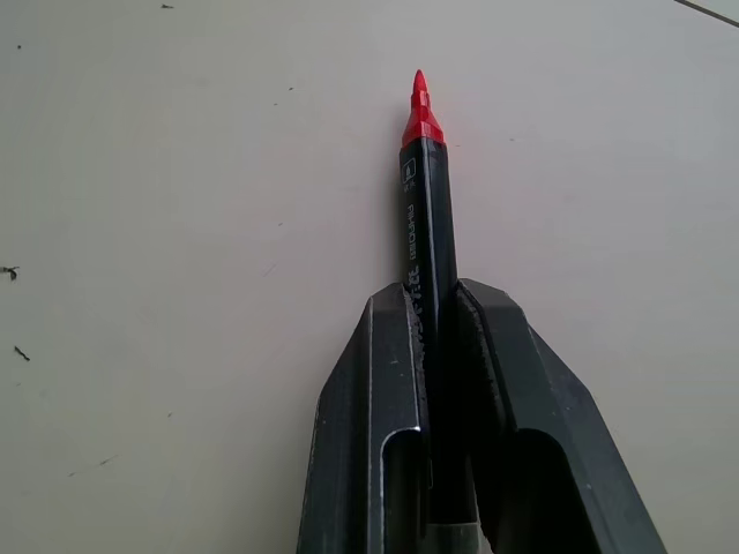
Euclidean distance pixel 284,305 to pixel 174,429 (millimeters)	35
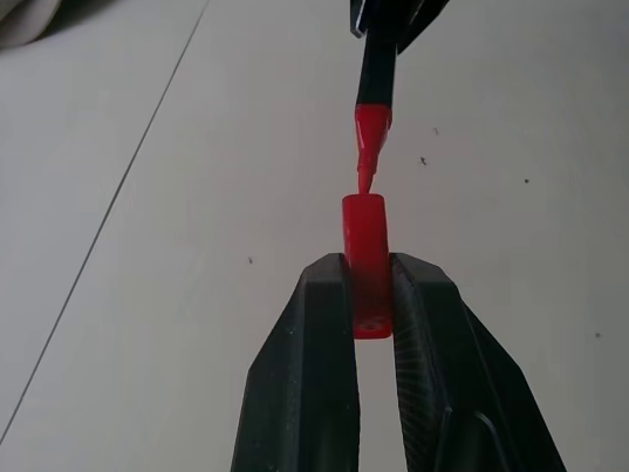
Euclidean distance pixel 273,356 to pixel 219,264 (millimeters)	153
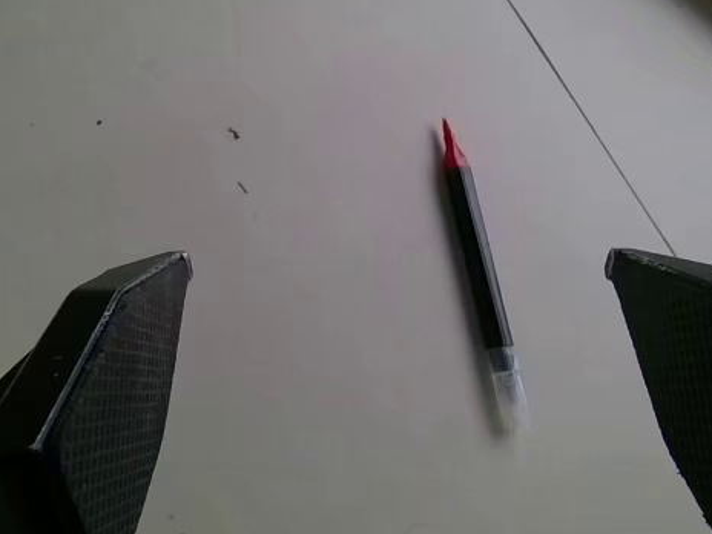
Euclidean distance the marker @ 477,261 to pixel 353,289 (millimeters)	53
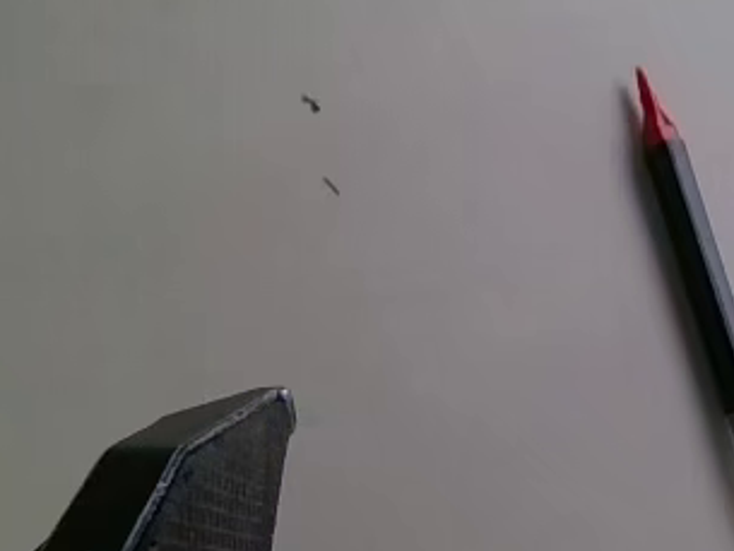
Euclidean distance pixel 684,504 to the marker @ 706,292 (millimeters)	55
